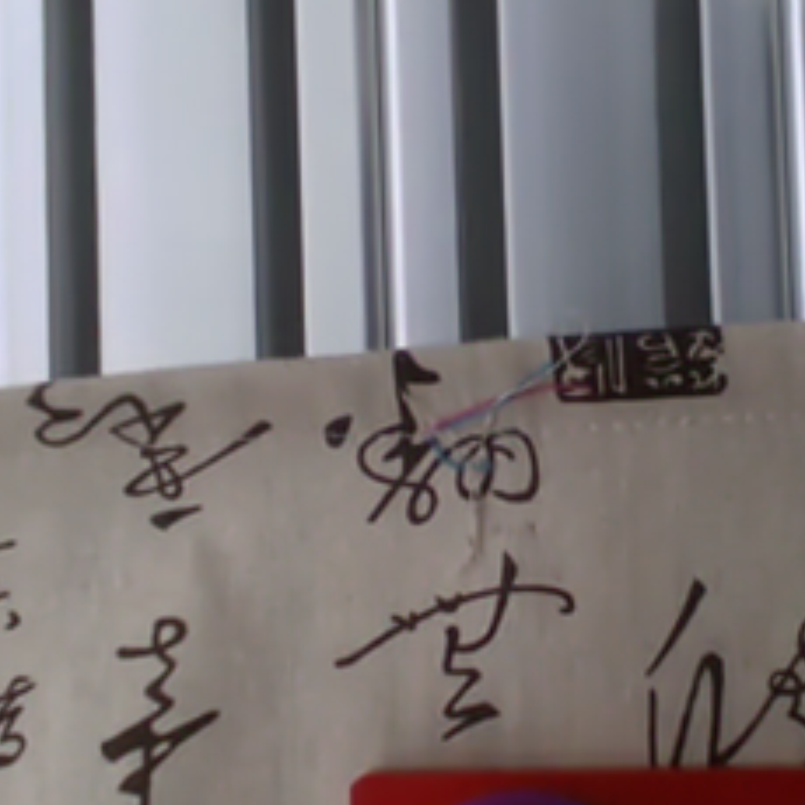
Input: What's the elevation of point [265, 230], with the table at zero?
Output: 0.0 cm
